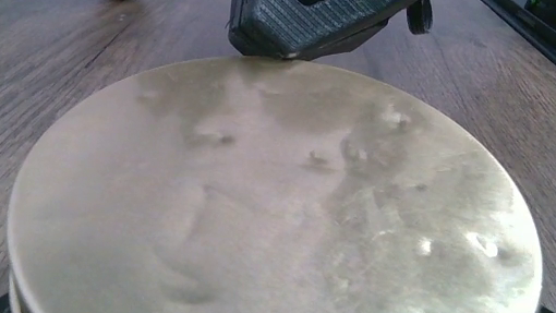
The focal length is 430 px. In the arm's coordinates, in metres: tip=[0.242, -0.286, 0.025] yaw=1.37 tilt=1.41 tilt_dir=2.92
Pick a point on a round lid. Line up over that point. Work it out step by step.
Round lid: pixel (244, 226)
Going straight down, the gripper lands at: (260, 292)
Error right in the image ≈ -0.005 m
Error up in the image ≈ -0.010 m, after correcting for the viewing angle (in raw pixels, the point is above the landing spot)
Image right, in the arm's axes = (cos(yaw), sin(yaw)) = (cos(1.37), sin(1.37)) = (0.199, 0.980)
Image up, in the arm's axes = (-sin(yaw), cos(yaw)) = (-0.980, 0.199)
Move = error right · image right + error up · image up = -0.005 · (0.199, 0.980) + (-0.010) · (-0.980, 0.199) = (0.009, -0.007) m
Goal = tip + move = (0.242, -0.286) + (0.009, -0.007) = (0.251, -0.293) m
Length of the move = √(0.009² + (-0.007)²) = 0.011 m
Lined up before the move (within 0.02 m)? 0.011 < 0.02, so yes
